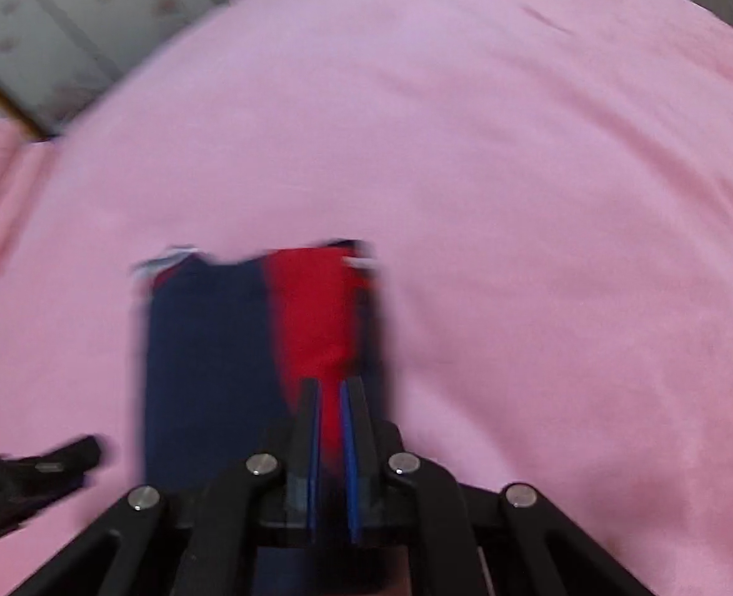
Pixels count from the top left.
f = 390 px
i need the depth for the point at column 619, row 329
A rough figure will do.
It's 6 inches away.
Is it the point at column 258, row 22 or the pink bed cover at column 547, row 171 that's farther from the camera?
That would be the point at column 258, row 22.
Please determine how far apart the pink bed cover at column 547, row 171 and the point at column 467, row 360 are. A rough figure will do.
About 5 inches, straight-line.
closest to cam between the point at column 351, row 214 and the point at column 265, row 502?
The point at column 265, row 502, it seems.
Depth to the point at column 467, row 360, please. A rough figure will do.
Around 7 inches.
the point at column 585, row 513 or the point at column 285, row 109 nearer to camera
That would be the point at column 585, row 513.
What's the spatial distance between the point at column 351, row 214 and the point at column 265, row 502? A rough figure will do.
They're about 8 inches apart.
